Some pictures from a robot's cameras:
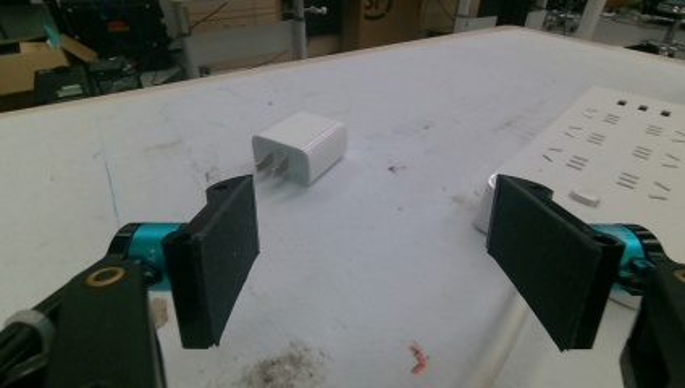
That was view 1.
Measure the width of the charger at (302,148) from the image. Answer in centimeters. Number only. 6.4
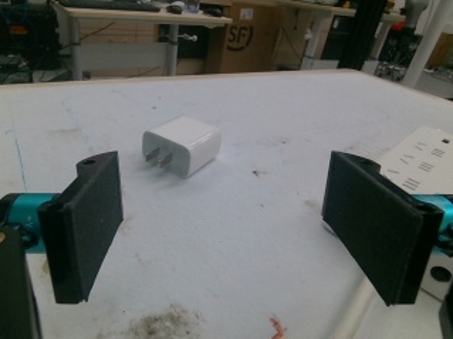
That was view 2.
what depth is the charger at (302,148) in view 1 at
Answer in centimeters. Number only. 21.7
